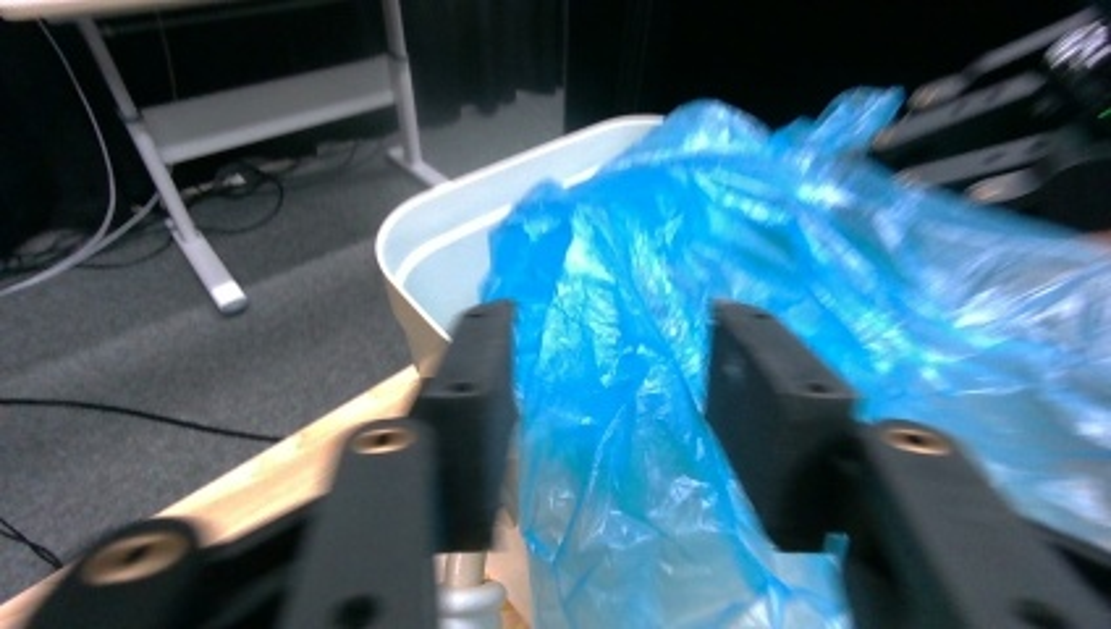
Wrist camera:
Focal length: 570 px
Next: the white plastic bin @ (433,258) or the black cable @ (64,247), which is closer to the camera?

The white plastic bin.

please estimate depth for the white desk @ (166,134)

Roughly 57.8 in.

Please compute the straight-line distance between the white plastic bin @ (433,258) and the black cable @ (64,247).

Roughly 74.8 in.

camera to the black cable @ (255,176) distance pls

Roughly 73.8 in.

